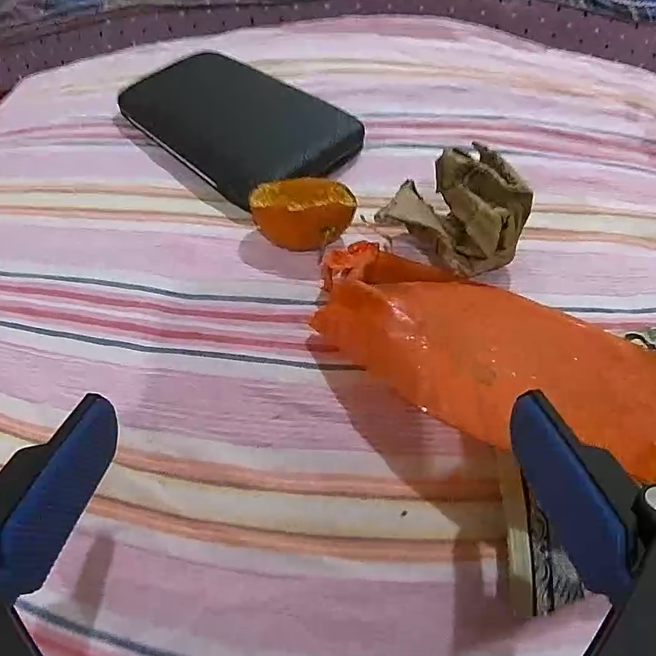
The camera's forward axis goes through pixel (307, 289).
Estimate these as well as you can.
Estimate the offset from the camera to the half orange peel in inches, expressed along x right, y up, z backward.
(-0.1, 0.8, -7.5)

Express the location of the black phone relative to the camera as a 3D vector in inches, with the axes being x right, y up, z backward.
(-1.5, 2.9, -9.8)

